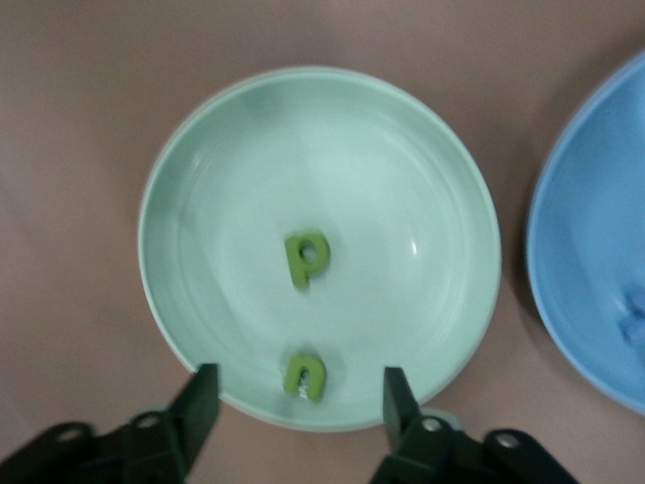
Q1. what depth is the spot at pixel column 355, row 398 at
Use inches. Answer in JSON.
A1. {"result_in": 9.5}

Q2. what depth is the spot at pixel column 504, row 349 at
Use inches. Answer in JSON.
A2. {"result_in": 9.2}

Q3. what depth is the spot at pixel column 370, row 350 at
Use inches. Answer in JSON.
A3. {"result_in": 9.4}

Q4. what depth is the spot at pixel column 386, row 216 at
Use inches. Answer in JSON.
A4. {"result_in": 8.8}

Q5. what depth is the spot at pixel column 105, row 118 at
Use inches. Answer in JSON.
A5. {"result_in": 9.5}

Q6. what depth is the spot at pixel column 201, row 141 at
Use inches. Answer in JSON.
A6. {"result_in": 8.5}

